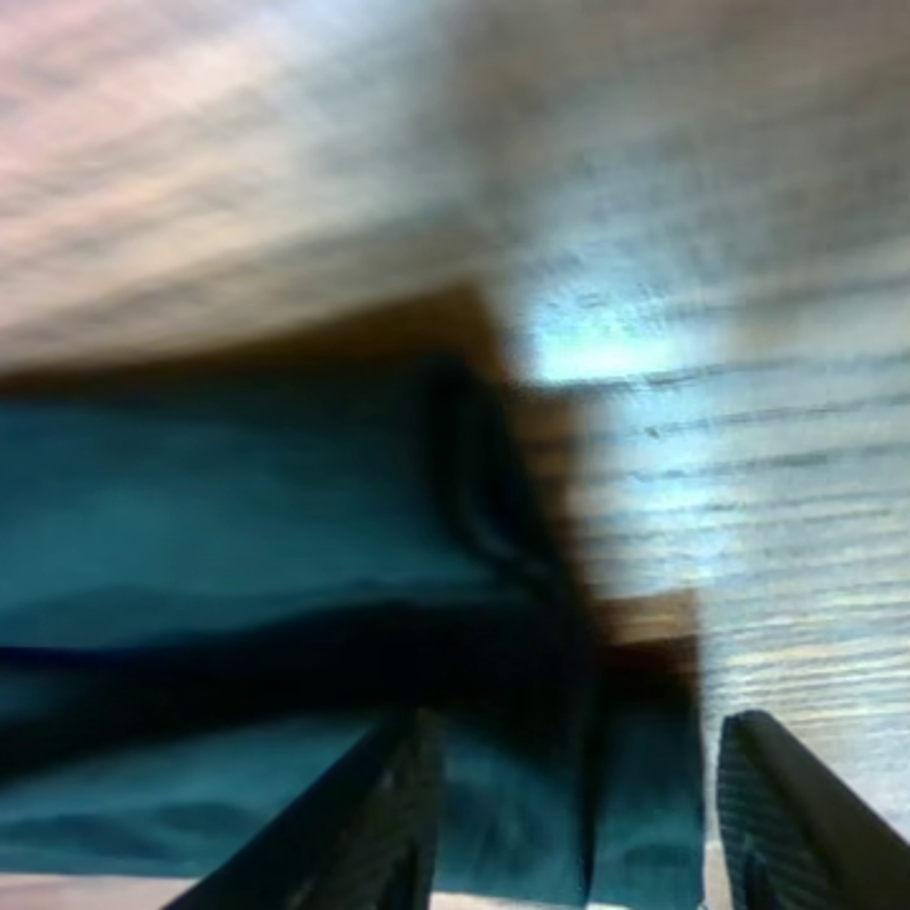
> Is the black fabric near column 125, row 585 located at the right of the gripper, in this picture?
no
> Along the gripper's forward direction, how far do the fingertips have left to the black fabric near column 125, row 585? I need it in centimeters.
4.6
